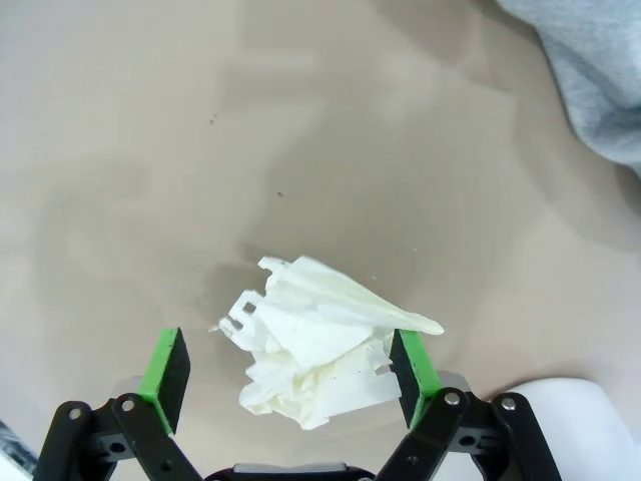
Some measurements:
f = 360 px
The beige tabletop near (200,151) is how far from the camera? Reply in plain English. In this image, the depth of the beige tabletop near (200,151) is roughly 127 mm.
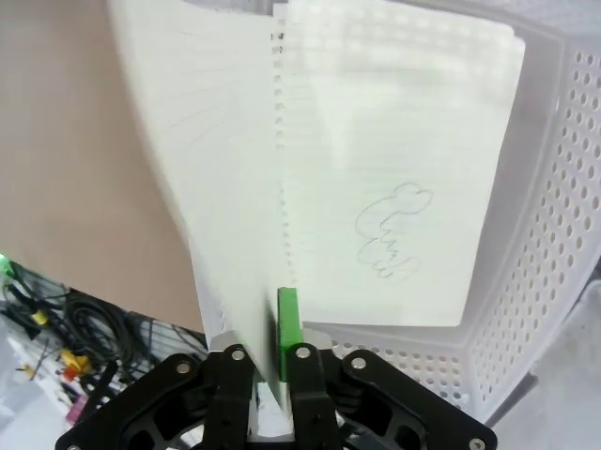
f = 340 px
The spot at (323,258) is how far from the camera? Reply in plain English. In this image, the depth of the spot at (323,258) is roughly 250 mm.
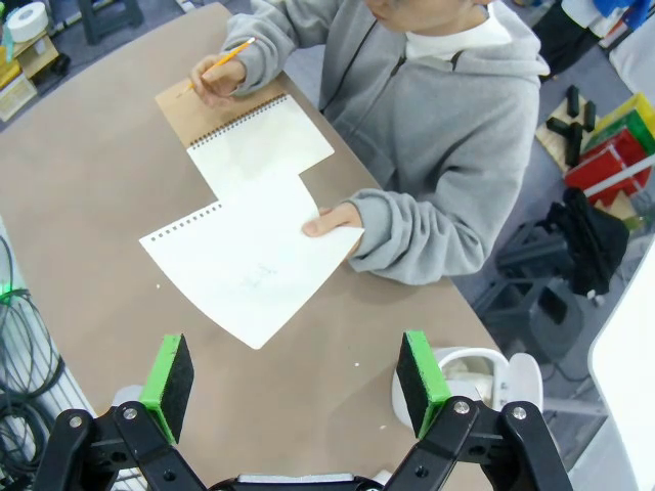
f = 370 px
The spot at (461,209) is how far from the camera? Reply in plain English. In this image, the depth of the spot at (461,209) is roughly 540 mm.
